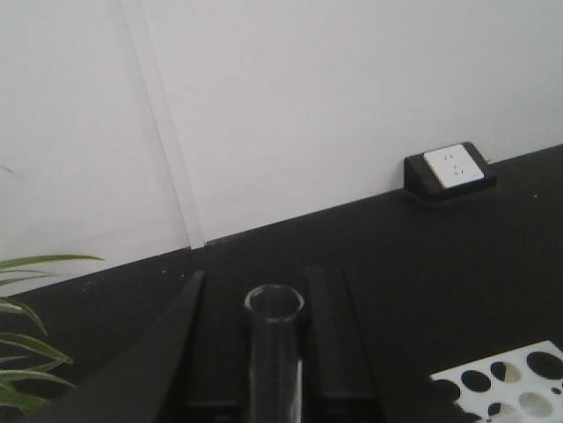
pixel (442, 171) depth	0.832 m
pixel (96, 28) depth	0.624 m
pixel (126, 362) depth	0.079 m
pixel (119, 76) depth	0.658 m
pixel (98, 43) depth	0.633 m
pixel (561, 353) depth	0.386 m
